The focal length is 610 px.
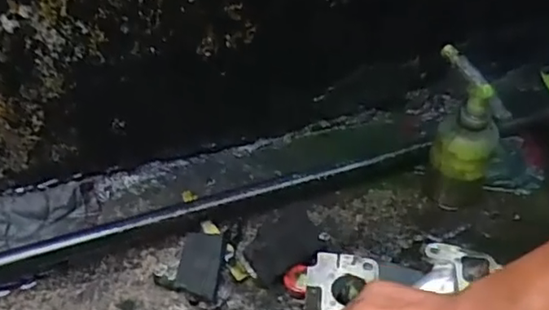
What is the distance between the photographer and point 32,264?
0.65 metres

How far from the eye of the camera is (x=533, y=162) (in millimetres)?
764

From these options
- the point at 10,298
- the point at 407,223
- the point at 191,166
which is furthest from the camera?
the point at 191,166

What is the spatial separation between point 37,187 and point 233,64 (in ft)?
0.91

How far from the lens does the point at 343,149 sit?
83.9cm

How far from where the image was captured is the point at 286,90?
77.8cm

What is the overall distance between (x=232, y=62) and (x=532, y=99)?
0.44 meters

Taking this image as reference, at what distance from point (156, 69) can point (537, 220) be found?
47.6 centimetres

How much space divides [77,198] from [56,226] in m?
0.04

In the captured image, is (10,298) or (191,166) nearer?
(10,298)

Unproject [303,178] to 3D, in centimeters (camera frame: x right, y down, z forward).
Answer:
(3.4, 2.7, 71.4)

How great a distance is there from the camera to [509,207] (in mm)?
724

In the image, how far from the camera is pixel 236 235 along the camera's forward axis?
694 mm

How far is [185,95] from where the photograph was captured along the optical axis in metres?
0.72

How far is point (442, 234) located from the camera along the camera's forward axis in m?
0.70

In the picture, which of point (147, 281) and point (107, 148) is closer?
point (147, 281)

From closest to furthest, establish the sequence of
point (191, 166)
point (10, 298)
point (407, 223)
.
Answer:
point (10, 298) < point (407, 223) < point (191, 166)

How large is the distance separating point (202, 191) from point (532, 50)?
53.0cm

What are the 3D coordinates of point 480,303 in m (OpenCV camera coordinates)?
(0.126, 0.090, 0.369)

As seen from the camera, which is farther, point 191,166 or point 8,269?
point 191,166

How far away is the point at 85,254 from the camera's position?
68.3 centimetres

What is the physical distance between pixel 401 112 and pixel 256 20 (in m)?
0.27

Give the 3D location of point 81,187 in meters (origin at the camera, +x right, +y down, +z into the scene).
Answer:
(-0.232, 0.039, 0.737)
